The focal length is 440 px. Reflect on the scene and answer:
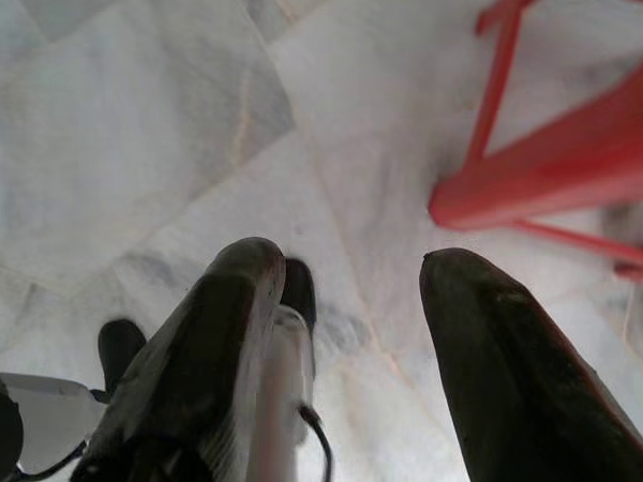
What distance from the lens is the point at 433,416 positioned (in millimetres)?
652

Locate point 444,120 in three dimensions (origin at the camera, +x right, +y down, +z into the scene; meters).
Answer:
(0.185, -0.182, 0.643)

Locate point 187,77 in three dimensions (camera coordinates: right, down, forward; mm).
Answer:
(-208, -253, 660)

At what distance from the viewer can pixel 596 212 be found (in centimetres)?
63.8

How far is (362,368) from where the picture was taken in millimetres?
653

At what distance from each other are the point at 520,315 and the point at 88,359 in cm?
74.1

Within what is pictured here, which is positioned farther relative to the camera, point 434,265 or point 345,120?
point 345,120

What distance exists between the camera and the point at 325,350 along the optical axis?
654 millimetres

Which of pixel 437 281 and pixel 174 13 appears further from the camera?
pixel 174 13

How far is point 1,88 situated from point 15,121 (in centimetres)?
5.7

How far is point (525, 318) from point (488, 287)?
0.010m

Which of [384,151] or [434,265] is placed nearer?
[434,265]

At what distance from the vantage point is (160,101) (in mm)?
663

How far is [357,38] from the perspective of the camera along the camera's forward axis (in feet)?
2.130

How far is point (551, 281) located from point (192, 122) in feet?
1.958

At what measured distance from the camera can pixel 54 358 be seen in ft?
2.207

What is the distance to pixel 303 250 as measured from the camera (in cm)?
65.3

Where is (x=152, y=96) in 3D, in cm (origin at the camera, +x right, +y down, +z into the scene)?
(-26.2, -22.4, 66.3)

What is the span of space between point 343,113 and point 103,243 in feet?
1.385

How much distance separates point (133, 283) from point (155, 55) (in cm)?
35.6

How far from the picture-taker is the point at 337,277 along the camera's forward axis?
651 millimetres
